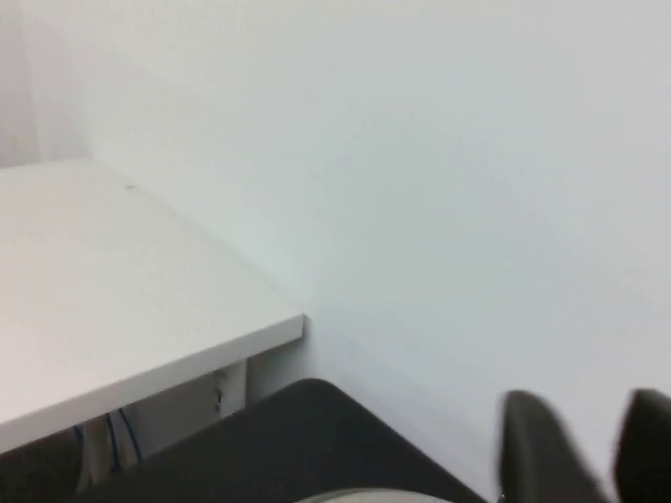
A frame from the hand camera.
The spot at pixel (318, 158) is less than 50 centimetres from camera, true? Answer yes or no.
No.
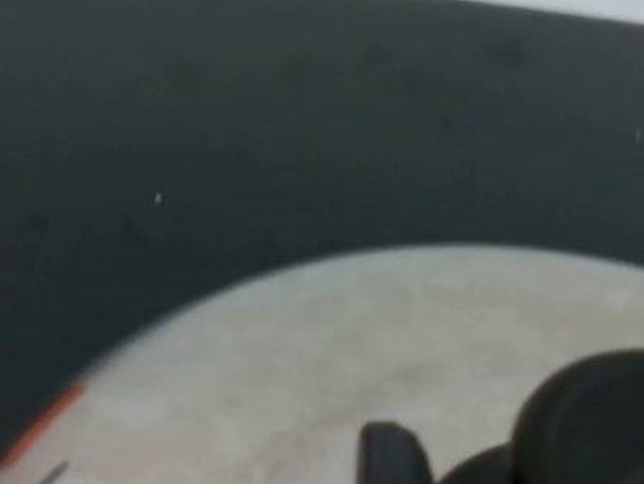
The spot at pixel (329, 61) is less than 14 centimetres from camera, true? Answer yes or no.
No.
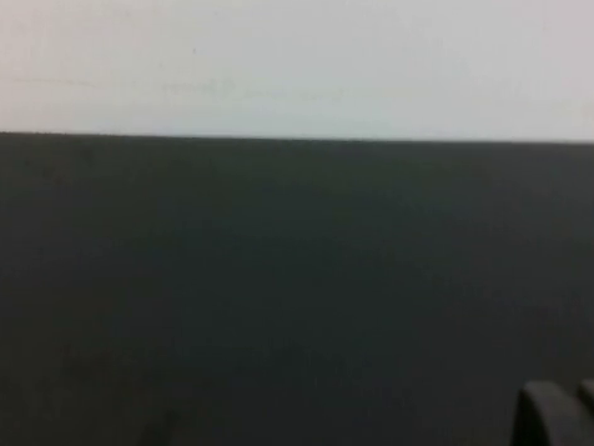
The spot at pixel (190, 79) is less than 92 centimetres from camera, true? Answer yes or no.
Yes.
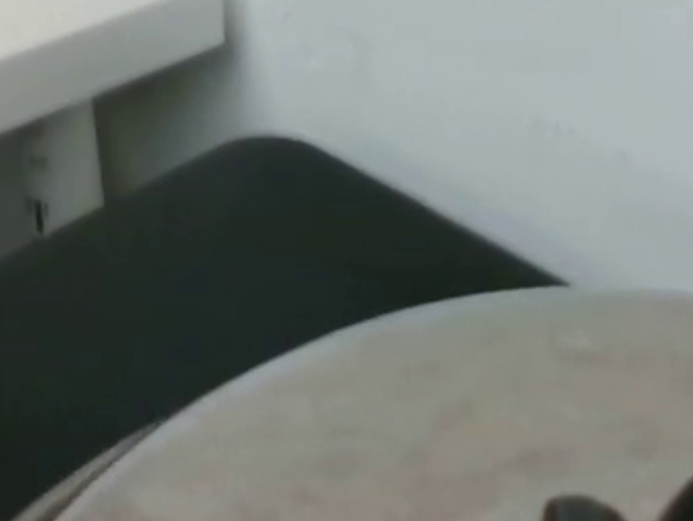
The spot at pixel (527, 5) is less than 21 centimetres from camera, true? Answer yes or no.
No.
